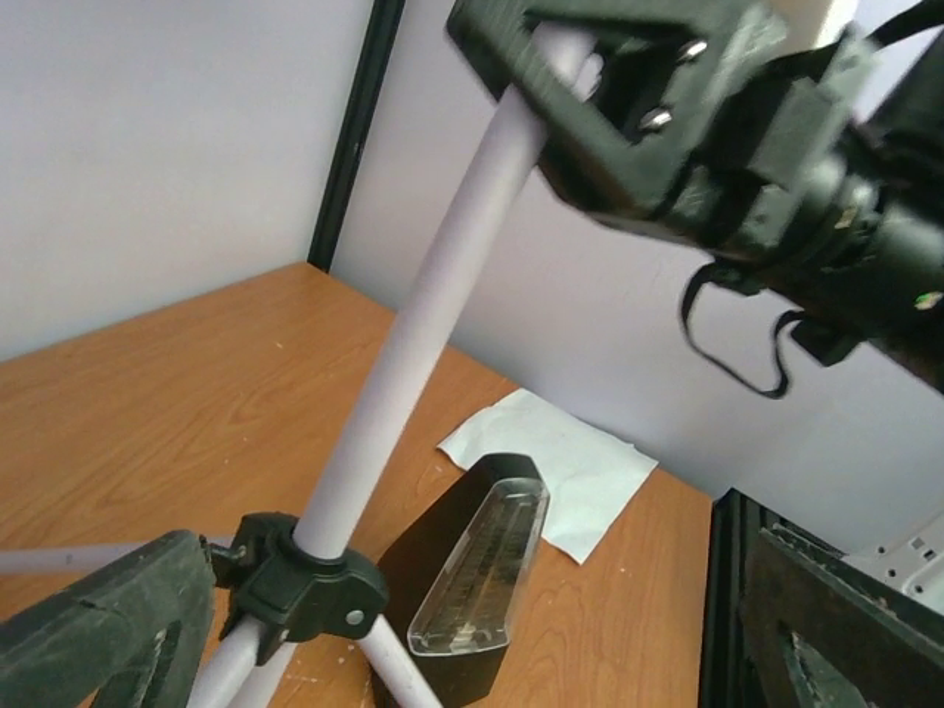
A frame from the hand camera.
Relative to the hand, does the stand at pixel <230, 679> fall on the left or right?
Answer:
To line up with the stand at pixel <230, 679>, the gripper must shift left.
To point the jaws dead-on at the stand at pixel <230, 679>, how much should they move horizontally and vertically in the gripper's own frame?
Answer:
The in-plane displacement from the gripper axis to the stand at pixel <230, 679> amounts to 7.0 cm left and 8.2 cm down.
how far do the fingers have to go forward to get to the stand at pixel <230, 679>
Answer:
The axial distance from the jaws to the stand at pixel <230, 679> is 3.8 cm.
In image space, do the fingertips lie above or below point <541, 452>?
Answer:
In the photo, the fingertips are below point <541, 452>.
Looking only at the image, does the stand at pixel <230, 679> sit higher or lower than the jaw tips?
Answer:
In the image, the stand at pixel <230, 679> appears lower than the jaw tips.
